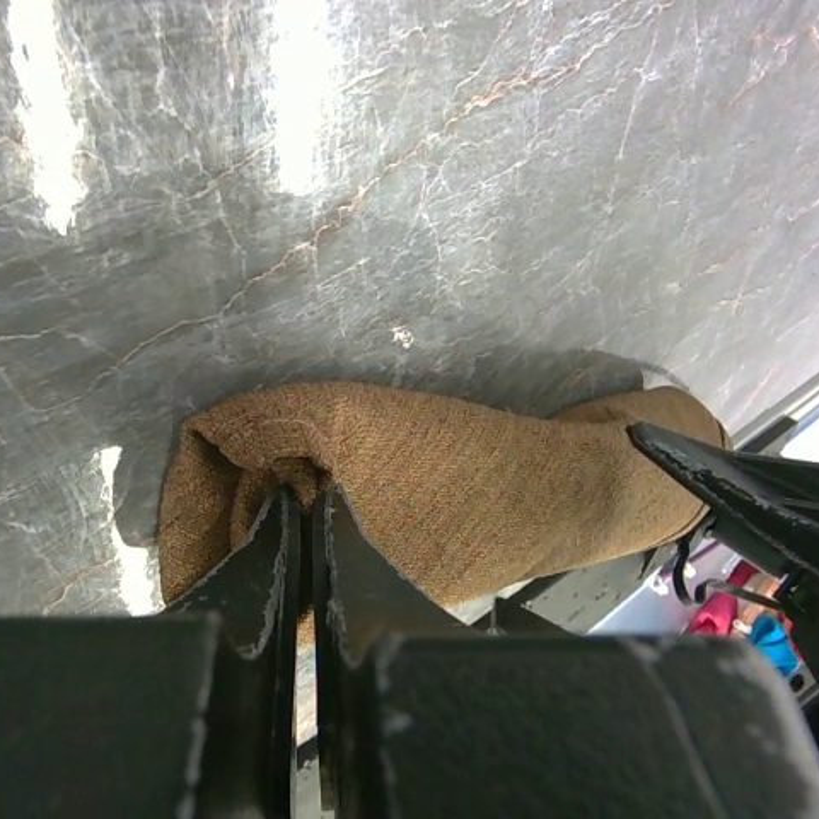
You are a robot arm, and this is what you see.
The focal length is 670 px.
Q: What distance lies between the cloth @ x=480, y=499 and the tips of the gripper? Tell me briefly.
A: My estimate: 5.2 centimetres.
